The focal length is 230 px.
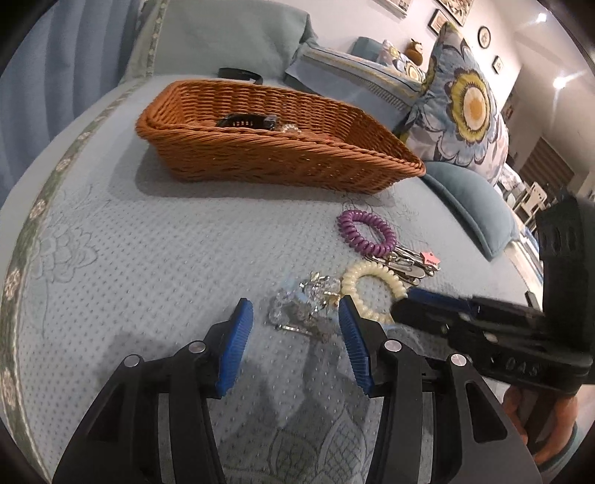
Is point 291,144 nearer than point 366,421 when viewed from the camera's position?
No

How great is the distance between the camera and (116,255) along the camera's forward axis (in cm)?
11.9

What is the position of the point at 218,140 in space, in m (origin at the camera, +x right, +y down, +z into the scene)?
(-0.053, -0.071, 0.136)

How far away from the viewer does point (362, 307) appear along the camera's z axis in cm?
14.4

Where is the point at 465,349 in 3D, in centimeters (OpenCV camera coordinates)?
(9.1, 5.6, 9.0)

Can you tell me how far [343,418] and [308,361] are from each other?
1.60 inches

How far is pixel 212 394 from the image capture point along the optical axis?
0.062 meters

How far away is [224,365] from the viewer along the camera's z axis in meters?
0.070

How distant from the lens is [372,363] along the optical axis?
7.1cm

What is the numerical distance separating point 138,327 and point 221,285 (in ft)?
0.189

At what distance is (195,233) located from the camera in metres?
0.152

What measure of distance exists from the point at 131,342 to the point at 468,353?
18.3 cm

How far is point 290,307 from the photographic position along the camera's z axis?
134 mm

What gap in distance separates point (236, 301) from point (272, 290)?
2.4 centimetres

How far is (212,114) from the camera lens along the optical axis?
0.850ft

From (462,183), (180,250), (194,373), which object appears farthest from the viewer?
(462,183)

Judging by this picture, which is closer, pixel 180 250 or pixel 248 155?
pixel 180 250

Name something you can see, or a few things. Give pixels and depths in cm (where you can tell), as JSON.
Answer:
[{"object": "cream coil bracelet", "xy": [371, 284]}, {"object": "wicker basket", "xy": [275, 156], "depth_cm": 17.4}, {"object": "purple coil bracelet", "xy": [366, 235]}, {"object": "black band", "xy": [240, 74]}, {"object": "floral cushion", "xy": [468, 114], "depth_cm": 33.8}, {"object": "black clip", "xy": [247, 120], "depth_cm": 20.1}]
